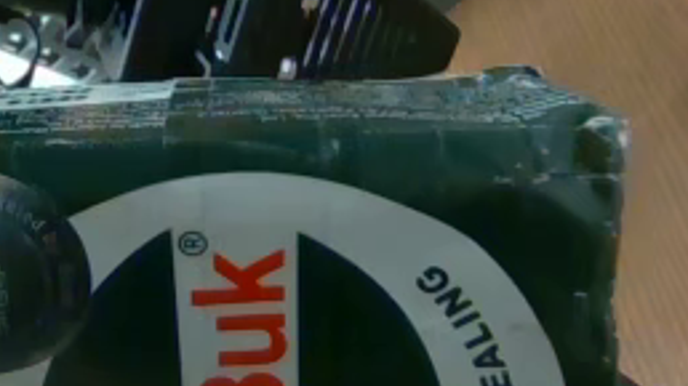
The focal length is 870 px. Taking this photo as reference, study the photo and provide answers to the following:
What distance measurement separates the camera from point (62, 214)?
0.07m

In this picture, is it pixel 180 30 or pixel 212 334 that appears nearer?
pixel 212 334

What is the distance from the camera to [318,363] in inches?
2.84

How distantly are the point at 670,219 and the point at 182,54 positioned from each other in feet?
0.71

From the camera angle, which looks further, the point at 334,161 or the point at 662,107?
the point at 662,107

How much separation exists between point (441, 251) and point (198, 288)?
0.02 m

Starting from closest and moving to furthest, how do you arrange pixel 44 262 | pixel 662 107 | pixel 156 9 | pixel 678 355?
pixel 44 262
pixel 156 9
pixel 678 355
pixel 662 107

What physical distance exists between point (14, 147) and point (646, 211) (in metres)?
0.34

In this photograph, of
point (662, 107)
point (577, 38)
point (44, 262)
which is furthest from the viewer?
point (577, 38)

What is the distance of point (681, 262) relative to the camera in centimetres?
34.4

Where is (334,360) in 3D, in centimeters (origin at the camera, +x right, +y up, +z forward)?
(-0.1, -1.3, 7.2)

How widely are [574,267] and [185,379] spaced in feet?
0.11

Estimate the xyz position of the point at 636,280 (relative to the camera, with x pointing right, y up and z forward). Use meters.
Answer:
(0.110, -0.033, 0.356)

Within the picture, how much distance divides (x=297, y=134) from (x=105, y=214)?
16mm

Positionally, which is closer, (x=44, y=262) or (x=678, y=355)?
(x=44, y=262)

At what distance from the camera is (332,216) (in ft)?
0.22

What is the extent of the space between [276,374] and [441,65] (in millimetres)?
206

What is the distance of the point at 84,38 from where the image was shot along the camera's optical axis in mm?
246

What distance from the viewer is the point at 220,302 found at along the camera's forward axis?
0.07 m

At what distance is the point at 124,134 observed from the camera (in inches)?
2.55

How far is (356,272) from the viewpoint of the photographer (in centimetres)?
7.0

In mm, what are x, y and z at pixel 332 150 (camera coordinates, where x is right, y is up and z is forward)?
(-1, 3, 67)

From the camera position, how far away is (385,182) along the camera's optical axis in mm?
68
